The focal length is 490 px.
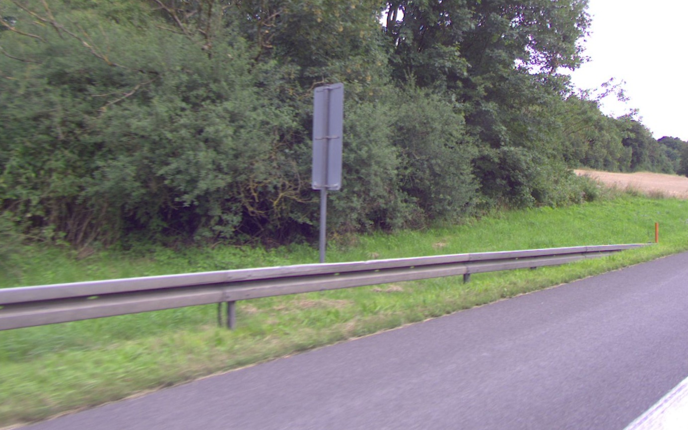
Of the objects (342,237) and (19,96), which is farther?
(342,237)

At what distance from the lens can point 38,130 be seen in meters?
8.04

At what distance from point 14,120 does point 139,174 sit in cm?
221

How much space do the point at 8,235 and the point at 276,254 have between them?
179 inches

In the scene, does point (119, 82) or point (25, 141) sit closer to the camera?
point (25, 141)

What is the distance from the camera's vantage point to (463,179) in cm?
1334

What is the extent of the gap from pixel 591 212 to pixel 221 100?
48.2 feet

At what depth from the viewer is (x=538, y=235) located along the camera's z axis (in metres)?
12.8

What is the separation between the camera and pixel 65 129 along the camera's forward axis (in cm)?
862

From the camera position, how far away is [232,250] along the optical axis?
30.8 feet

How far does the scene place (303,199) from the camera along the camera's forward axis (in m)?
10.5

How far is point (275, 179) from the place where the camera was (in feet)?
30.2

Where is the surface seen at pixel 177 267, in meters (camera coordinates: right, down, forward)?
(-2.77, 0.84, 8.25)

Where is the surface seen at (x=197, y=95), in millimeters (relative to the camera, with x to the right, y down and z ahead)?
(-2539, -2008, 8428)

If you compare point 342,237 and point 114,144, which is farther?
point 342,237

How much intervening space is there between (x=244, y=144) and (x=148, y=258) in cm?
251

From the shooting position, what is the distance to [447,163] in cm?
1308

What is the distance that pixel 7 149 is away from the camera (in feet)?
27.4

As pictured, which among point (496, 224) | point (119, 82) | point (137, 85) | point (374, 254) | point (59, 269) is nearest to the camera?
point (59, 269)

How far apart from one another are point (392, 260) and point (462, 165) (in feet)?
22.3

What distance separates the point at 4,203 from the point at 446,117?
959cm

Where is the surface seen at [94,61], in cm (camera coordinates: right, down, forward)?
(-429, -254, 828)

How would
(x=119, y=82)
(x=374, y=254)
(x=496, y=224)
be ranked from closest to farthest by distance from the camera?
(x=119, y=82) → (x=374, y=254) → (x=496, y=224)
